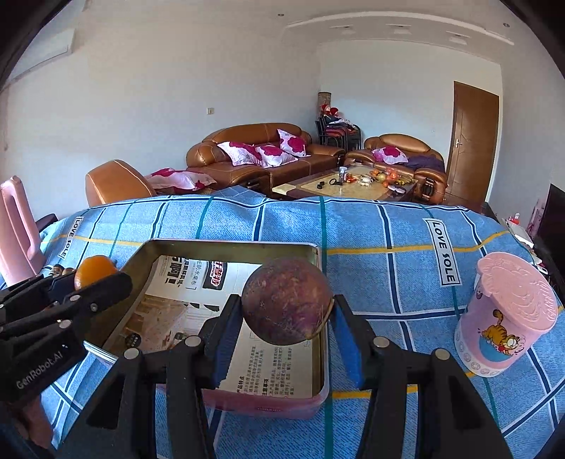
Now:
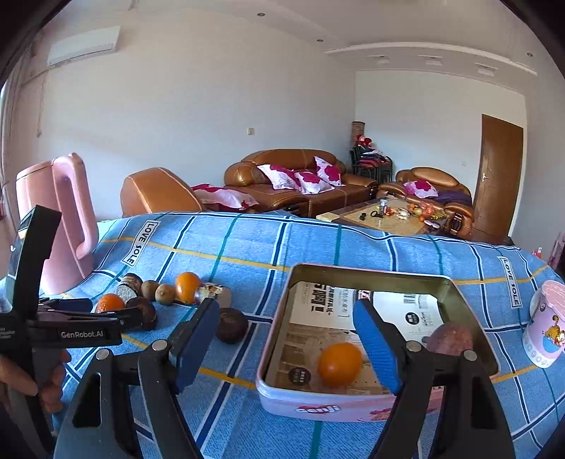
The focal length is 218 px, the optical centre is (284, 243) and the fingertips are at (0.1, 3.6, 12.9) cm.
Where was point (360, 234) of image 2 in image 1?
[230, 204]
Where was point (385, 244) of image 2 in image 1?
[257, 211]
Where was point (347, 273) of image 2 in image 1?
[193, 245]
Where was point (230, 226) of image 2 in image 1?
[125, 212]
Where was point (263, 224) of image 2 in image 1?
[148, 206]
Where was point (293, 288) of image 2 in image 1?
[155, 262]
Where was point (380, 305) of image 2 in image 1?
[233, 278]
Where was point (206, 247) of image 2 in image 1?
[108, 234]
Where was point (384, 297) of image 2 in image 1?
[237, 268]
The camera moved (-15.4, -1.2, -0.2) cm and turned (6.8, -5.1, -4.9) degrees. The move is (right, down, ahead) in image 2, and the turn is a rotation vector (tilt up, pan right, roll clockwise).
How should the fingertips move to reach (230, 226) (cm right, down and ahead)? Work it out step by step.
In image 1: (125, 212)
Lens distortion: too large to triangulate
Depth by eye: about 32.2 cm
Right of the camera: about -8.2 cm
Down from the camera: about -2.6 cm
From the fingertips = (right, down, depth) - fingertips = (-8.2, -2.6, 32.2) - (0.1, 3.6, 12.9) = (-8.3, -6.2, 19.3) cm
Between the fingers? no
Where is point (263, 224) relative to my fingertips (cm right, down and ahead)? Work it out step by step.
In image 1: (148, 206)
Lens distortion: too large to triangulate
Depth by eye: about 31.9 cm
Right of the camera = (x - centre x) * depth / focal length = (263 - 284) * 31.9 / 218 = -3.1 cm
Down from the camera = (y - centre y) * depth / focal length = (224 - 243) * 31.9 / 218 = -2.8 cm
From the fingertips = (right, down, depth) - fingertips = (-3.1, -2.8, 31.9) - (0.1, 3.6, 12.9) = (-3.2, -6.4, 19.0) cm
Between the fingers? no
